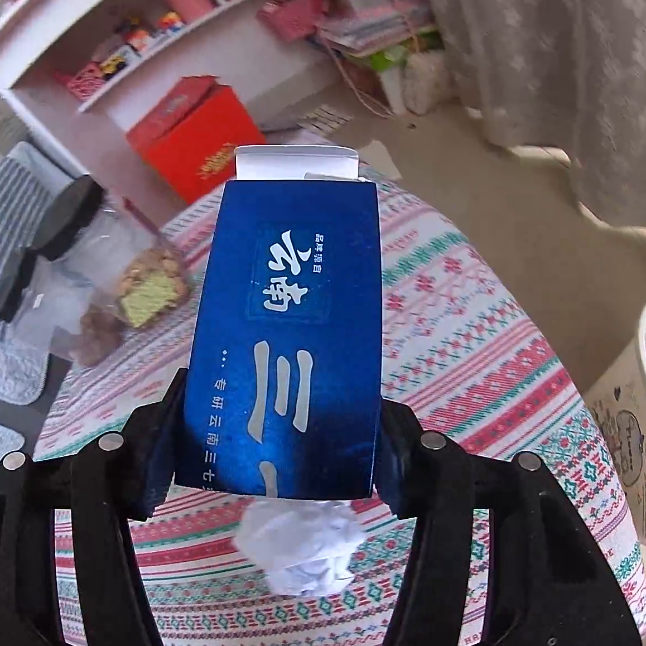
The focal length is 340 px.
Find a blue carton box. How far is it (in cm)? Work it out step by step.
Location: (285, 328)
Edge pixels: (195, 327), (382, 344)
Span in pixels = sqrt((382 - 195)^2 + (344 - 327)^2) = 188 px
True span ≈ 5.4 cm
Distance from the camera = focal length * true span / span in pixels = 340 * 5.4 / 188 = 9.8 cm
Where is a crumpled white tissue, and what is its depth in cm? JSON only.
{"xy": [302, 550], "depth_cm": 14.2}
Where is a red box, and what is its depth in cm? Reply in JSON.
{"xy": [191, 138], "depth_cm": 71.3}
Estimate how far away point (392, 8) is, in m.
0.550
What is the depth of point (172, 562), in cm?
22.1
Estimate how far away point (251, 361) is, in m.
0.094
